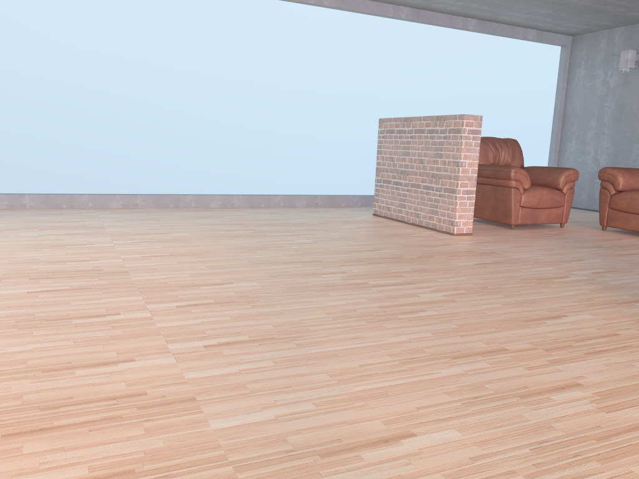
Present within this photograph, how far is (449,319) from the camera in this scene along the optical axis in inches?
96.2

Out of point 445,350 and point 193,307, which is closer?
point 445,350

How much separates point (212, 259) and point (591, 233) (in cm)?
391

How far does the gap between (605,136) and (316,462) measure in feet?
25.2

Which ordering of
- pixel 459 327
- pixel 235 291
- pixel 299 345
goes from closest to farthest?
pixel 299 345, pixel 459 327, pixel 235 291

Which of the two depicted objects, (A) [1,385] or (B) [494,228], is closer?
(A) [1,385]

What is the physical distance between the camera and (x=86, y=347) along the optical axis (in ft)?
6.33

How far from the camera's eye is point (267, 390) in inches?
65.2

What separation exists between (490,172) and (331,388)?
4392 mm

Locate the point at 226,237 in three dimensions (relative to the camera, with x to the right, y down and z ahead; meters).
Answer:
(-0.72, -0.01, 4.27)

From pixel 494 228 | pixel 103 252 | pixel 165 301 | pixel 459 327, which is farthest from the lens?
pixel 494 228

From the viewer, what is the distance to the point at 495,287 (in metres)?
3.07

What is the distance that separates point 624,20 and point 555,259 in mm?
4679

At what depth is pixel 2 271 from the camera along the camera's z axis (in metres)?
2.93

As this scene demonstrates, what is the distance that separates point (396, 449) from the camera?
136 centimetres

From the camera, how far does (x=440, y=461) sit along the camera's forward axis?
132cm

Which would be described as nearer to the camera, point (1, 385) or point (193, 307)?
point (1, 385)

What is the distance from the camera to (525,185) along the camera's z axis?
5.45 m

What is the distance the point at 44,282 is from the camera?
109 inches

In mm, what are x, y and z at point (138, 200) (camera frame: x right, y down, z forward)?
(-1912, -413, 5858)

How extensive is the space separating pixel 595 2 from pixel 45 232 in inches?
243

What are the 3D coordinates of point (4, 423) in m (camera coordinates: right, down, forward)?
(-0.80, 0.47, 1.40)

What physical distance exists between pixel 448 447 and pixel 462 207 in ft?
12.2
